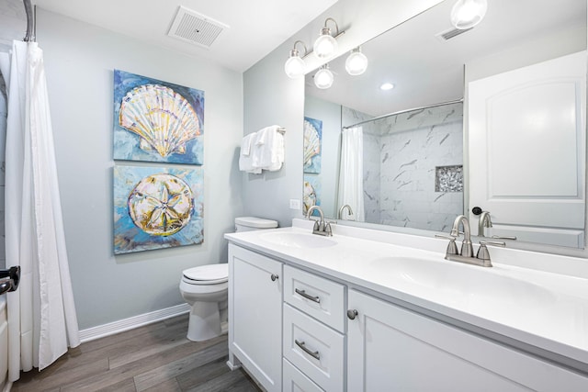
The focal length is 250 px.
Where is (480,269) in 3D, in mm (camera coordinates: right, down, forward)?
(674, 265, 896)

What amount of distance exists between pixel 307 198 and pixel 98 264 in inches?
65.4

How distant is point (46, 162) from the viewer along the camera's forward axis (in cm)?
155

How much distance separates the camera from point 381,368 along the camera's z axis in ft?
2.49

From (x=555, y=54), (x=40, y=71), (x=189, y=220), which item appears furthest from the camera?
(x=189, y=220)

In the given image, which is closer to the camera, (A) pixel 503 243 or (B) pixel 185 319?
(A) pixel 503 243

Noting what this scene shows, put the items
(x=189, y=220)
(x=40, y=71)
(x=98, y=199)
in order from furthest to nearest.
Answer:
(x=189, y=220)
(x=98, y=199)
(x=40, y=71)

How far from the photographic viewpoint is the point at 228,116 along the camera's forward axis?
2.51 meters

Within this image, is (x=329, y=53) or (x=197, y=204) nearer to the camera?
(x=329, y=53)

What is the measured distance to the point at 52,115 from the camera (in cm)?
172

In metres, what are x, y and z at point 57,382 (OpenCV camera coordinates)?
(-1.36, 1.08, 1.43)

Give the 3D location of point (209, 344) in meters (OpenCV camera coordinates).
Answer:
(-0.62, 1.09, 1.81)

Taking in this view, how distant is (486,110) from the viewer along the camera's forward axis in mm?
1030

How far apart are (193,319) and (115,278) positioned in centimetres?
71

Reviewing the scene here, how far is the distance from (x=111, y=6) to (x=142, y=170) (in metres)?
1.12

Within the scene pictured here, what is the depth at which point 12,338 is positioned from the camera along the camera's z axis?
137 cm

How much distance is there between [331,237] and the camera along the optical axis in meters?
1.57

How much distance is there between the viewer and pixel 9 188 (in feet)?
4.67

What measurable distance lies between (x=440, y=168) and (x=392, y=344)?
82cm

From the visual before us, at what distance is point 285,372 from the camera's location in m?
1.14

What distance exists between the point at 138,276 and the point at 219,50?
2050 millimetres

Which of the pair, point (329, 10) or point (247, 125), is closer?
point (329, 10)

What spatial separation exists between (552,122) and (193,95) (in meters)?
2.38
